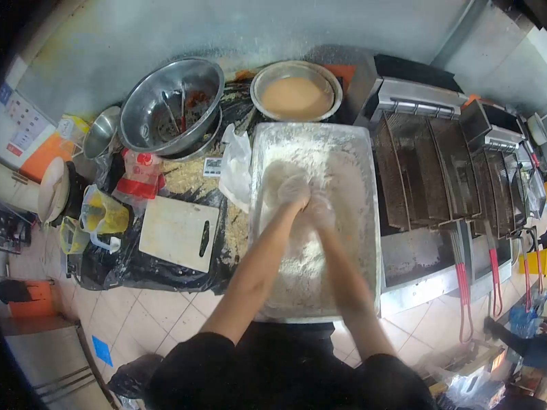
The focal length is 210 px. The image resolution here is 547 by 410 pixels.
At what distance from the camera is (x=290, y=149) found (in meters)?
0.659

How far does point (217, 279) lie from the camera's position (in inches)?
24.57

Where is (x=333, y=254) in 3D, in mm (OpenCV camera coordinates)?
(133, 111, 449)

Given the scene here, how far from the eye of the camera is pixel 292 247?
1.927 feet

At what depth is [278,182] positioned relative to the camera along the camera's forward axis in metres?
0.667

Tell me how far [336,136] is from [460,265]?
489 millimetres

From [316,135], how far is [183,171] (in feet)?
1.537

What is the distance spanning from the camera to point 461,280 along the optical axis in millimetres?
299

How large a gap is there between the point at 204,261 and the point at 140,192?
0.348m

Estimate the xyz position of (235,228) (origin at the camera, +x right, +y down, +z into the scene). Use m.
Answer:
(-0.119, 0.072, 0.649)

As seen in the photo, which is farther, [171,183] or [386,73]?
[171,183]

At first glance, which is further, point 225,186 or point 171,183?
point 171,183

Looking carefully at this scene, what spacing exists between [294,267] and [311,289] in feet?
0.274

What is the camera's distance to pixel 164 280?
24.79 inches

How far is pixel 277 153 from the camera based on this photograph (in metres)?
0.665

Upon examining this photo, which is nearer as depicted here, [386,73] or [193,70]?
[386,73]

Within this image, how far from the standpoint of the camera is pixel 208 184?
2.273 feet

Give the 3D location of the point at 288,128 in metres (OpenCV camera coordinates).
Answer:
(0.040, -0.218, 0.573)

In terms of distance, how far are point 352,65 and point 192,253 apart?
94.4 centimetres

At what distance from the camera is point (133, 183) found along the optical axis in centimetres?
65.6

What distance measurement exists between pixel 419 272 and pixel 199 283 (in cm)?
75.7
